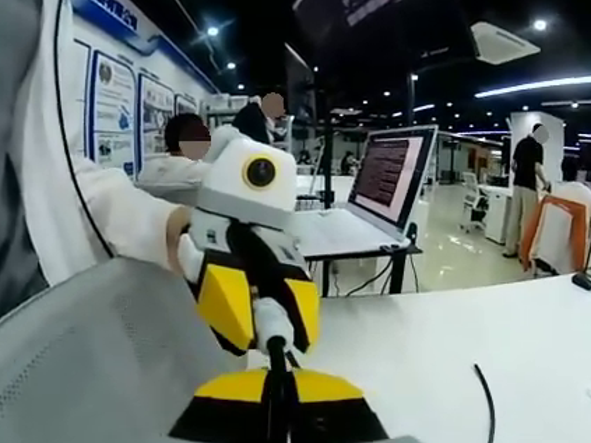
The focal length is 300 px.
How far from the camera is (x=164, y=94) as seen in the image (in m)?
2.756

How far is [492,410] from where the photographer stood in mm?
284

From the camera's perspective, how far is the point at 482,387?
0.334m

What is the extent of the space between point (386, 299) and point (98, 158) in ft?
6.781

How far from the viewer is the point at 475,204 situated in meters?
3.803

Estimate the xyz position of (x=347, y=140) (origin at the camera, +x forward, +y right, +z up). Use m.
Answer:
(4.703, 0.859, 1.348)

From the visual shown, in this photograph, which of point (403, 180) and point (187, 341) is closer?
point (187, 341)

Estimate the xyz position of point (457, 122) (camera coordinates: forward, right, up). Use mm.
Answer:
(4948, 3205, 1994)

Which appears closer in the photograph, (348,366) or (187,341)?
(187,341)

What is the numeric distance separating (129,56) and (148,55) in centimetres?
38.4

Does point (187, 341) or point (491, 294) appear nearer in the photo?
point (187, 341)

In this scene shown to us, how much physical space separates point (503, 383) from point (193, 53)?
429.7 centimetres

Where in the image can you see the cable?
[277, 365]

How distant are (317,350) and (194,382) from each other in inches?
9.30

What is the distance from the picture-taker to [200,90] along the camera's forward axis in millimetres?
3884

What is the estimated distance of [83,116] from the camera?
152.2cm

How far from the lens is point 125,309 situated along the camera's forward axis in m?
0.248

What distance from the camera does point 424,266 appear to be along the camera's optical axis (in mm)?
2726
